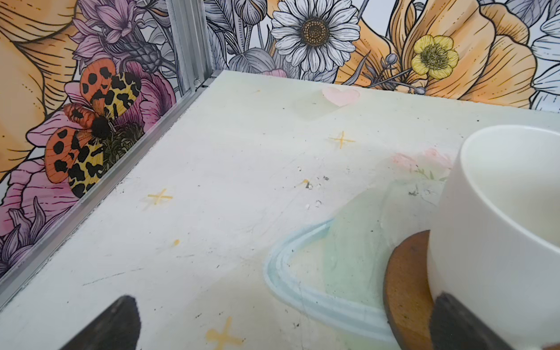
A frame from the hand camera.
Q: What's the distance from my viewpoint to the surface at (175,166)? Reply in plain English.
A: I'd estimate 11.8 in.
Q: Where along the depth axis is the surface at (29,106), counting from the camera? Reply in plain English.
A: I'd estimate 10.2 in.
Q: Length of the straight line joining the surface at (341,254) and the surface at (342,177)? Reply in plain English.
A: Best guess: 3.1 in.
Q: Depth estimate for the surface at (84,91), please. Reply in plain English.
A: Looks like 12.0 in.
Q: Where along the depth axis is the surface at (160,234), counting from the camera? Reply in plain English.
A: Estimated at 9.8 in.
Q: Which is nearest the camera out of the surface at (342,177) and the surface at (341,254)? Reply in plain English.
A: Closer: the surface at (341,254)
